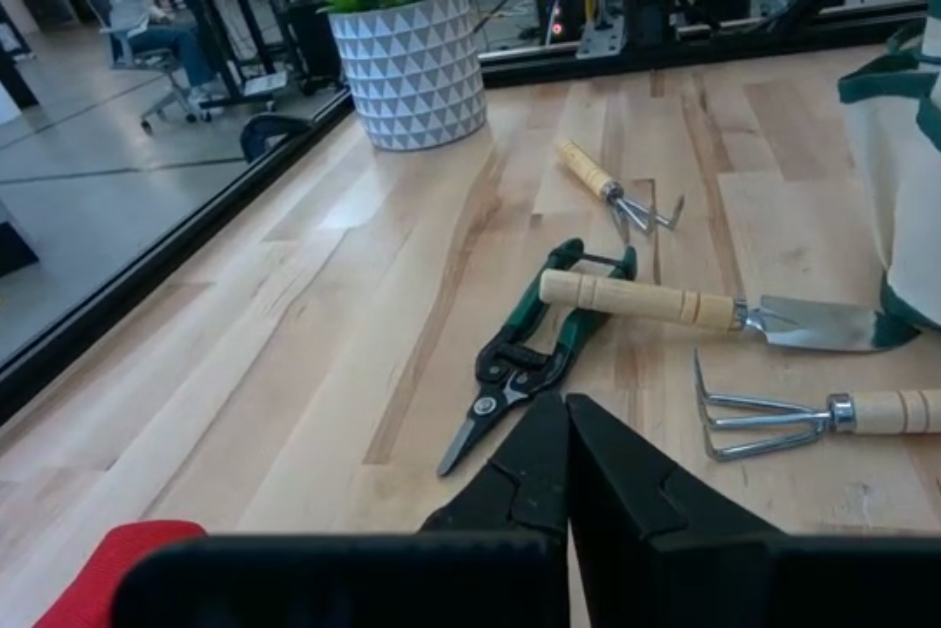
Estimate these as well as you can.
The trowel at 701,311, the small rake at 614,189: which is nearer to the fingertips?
closer: the trowel
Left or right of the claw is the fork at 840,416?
The answer is right.
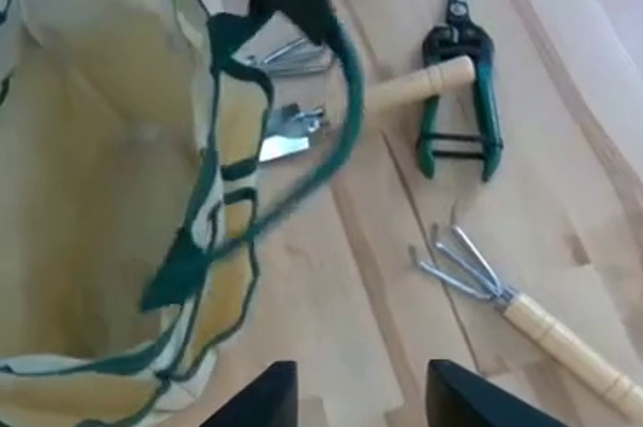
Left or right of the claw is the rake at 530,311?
The answer is right.
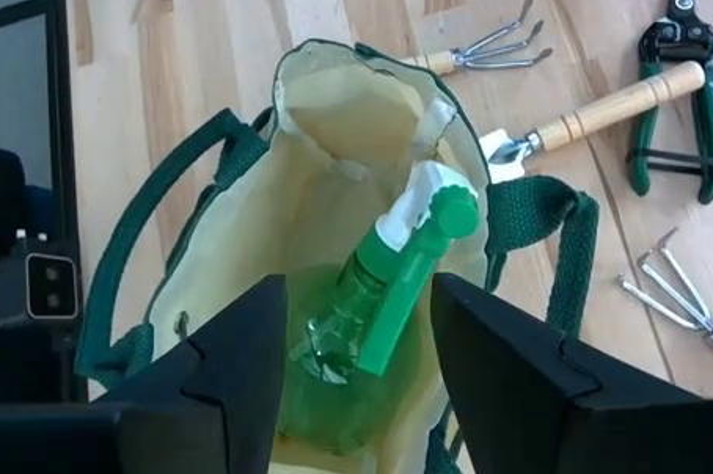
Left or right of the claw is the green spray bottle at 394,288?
The answer is right.
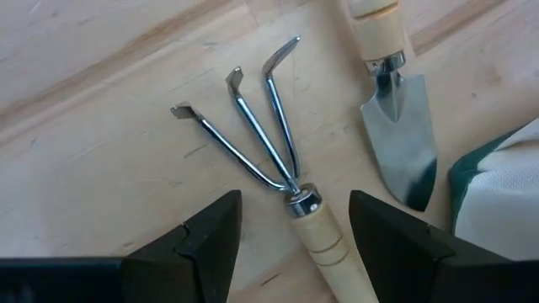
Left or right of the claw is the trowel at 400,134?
The answer is right.
